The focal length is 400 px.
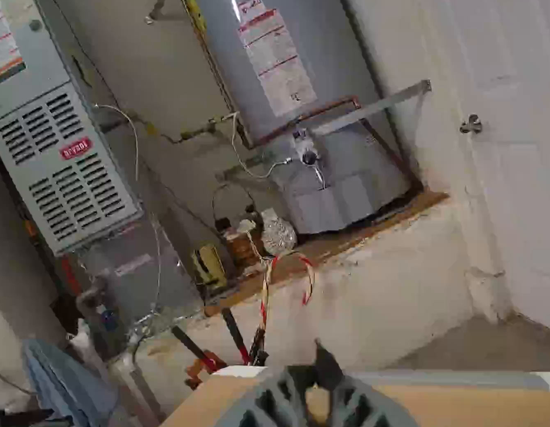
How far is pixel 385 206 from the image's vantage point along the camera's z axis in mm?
1845

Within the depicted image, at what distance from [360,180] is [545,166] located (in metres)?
0.713

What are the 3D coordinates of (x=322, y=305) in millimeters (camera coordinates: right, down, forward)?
(190, 366, 1610)

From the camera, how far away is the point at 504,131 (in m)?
1.256

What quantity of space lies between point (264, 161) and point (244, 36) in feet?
1.700

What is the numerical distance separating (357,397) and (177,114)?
2184 mm

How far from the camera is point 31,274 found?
171.0 cm

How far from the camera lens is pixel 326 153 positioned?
1.662m

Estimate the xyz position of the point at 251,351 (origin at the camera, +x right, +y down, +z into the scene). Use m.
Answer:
(-0.084, 0.458, 1.321)

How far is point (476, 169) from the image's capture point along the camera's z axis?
1.488 m

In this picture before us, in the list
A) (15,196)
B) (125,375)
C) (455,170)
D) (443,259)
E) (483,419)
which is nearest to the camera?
(483,419)

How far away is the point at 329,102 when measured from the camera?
165.0 centimetres

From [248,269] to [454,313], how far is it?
97.5 centimetres

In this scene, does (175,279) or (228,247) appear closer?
(175,279)

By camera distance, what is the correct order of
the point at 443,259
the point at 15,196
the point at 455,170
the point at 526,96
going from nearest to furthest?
the point at 526,96
the point at 455,170
the point at 443,259
the point at 15,196

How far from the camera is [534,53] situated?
101.8 centimetres

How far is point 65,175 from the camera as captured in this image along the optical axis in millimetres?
1414

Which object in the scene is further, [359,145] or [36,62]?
[359,145]

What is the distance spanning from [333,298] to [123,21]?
173.6 cm

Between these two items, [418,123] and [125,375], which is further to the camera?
[418,123]

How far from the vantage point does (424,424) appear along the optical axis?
14.79 inches

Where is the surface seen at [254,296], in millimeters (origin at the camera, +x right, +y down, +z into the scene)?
(-83, 309, 1532)

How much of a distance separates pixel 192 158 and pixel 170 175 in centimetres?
14.9
